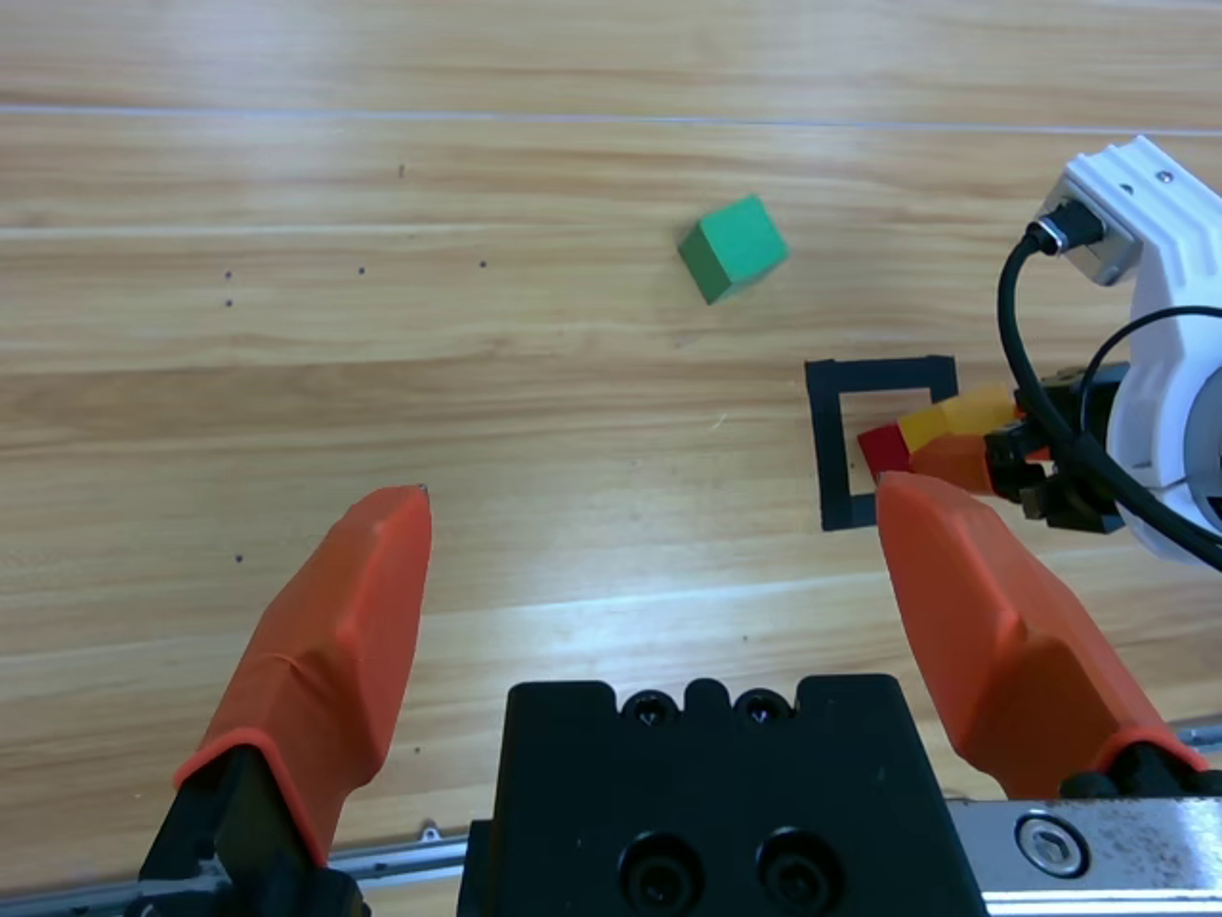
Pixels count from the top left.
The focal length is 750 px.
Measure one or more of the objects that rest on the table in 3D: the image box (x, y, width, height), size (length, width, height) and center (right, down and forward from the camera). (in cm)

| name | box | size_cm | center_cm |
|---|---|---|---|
| green cube | [680, 195, 109, 109] | [4.6, 4.3, 4.0] | [6.7, -11.6, 43.5] |

